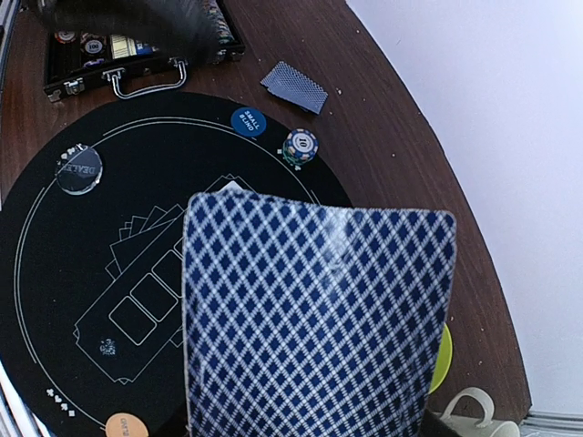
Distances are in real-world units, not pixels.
Give an estimate of the distance between point (273, 15) and point (518, 208). A rough figure will do.
~566 mm
What's the range from the camera to point (518, 208)? A rough figure will do.
~439 mm
farther from camera: point (108, 310) or point (421, 92)?
Point (421, 92)
Please determine how far apart point (509, 219) and point (108, 310) are. A rough figure will do.
~615 mm
Which object lies further away from the lens, point (273, 15) or point (43, 309)?
Point (273, 15)
Please tell me the depth of point (509, 219) as seen from the camera. A rough figure will do.
~460 mm
So how far away from us is point (178, 160) in this picture? A rough figure will do.
~354 mm
